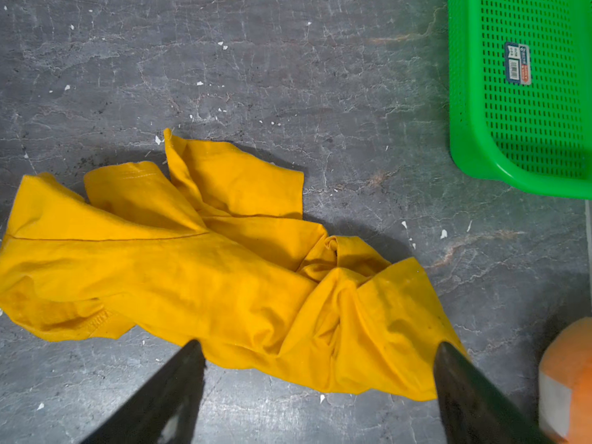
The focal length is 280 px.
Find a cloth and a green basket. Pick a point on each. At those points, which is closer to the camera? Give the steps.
Cloth: at (197, 255), depth ≈ 24.6 cm
Green basket: at (589, 103), depth ≈ 37.8 cm
Depths: 24.6 < 37.8
Closer to the camera: cloth
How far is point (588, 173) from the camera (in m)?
0.36
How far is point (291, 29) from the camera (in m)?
0.35
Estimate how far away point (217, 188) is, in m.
0.30
